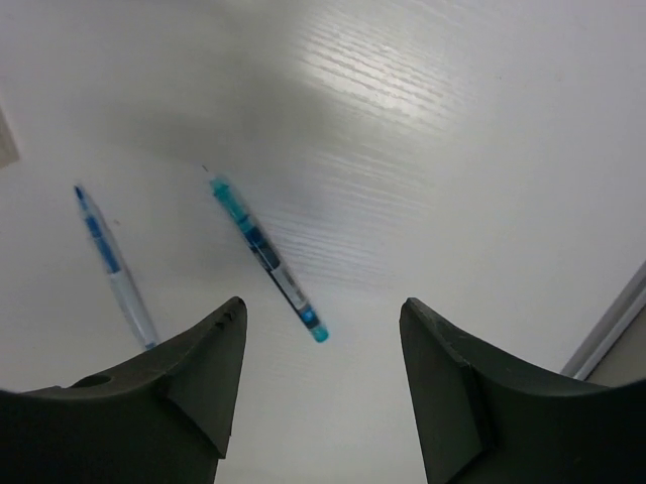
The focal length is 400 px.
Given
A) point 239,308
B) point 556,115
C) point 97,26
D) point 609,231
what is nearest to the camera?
point 239,308

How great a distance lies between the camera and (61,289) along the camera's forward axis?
0.685 feet

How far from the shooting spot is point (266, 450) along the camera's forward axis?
0.291 metres

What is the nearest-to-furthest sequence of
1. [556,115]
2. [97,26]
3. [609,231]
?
1. [97,26]
2. [556,115]
3. [609,231]

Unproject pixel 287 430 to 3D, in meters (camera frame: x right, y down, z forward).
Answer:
(-0.029, 0.133, 0.283)

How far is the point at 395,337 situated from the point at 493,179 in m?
0.113

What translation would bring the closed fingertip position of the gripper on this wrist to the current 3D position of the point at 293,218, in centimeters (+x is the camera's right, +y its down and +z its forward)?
(-1.6, -3.7, 5.9)

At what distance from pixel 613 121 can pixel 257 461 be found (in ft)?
1.041

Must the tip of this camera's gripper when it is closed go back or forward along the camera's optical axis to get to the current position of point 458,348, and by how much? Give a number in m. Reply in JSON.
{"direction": "back", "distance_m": 0.056}

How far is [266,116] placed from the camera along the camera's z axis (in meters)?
0.183

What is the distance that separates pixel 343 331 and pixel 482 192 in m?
0.116

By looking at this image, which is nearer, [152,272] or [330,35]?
[330,35]

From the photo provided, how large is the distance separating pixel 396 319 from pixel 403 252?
0.047m

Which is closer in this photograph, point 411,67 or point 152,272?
point 411,67

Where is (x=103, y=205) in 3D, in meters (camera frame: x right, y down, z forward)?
(-0.109, -0.019, 0.191)

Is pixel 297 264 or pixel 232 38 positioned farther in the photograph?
pixel 297 264

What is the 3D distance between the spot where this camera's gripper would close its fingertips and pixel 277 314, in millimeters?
92

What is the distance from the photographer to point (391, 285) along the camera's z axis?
0.774 ft

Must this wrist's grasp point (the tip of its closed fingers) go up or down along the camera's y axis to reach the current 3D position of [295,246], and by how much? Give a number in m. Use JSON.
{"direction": "up", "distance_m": 0.022}

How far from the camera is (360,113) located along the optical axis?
0.188m

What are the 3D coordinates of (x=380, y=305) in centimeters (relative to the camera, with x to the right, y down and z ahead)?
(3.2, 3.7, 24.1)

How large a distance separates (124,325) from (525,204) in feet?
0.779

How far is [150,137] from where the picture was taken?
0.180 meters

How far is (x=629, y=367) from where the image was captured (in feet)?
0.982

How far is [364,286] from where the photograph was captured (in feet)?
0.767

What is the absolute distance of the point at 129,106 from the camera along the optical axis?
17.3cm
